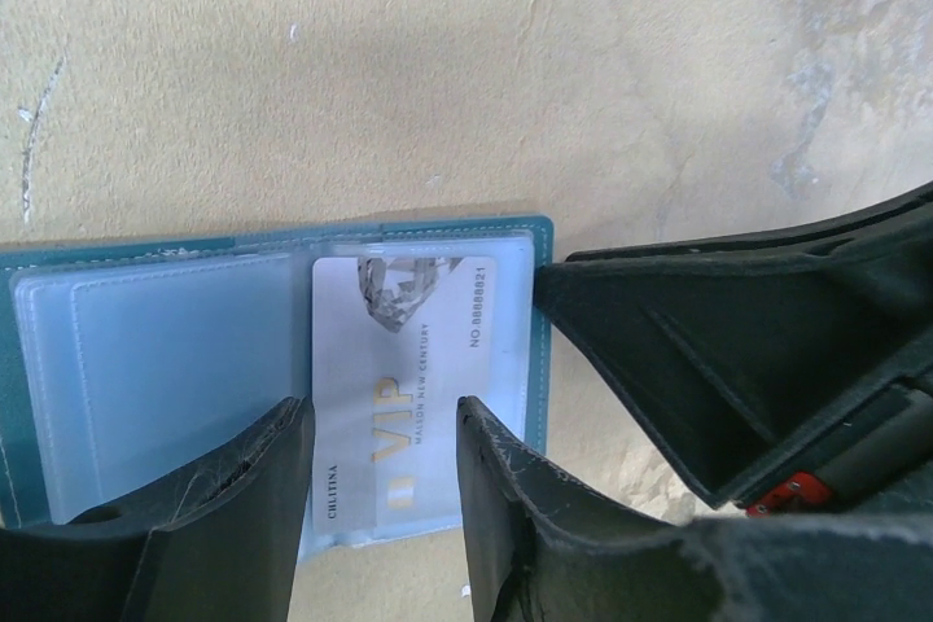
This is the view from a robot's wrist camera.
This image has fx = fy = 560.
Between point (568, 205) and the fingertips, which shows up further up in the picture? point (568, 205)
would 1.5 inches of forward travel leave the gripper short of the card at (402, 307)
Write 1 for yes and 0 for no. 0
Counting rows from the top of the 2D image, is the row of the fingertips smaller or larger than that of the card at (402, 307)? larger
